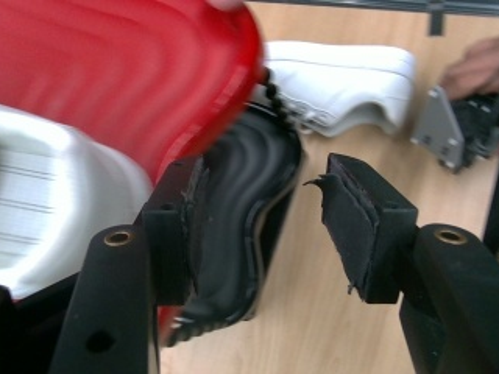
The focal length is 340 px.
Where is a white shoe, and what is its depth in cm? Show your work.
Location: (345, 83)
Edges: (336, 135), (340, 46)
Size in pixels = √((340 - 336)² + (135 - 46)²) = 89 px
Real size ≈ 12.6 cm
Distance from the camera = focal length · real size / size in pixels = 340 · 12.6 / 89 = 48.1 cm
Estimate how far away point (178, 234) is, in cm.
8.0
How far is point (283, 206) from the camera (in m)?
0.512
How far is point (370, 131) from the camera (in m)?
0.500
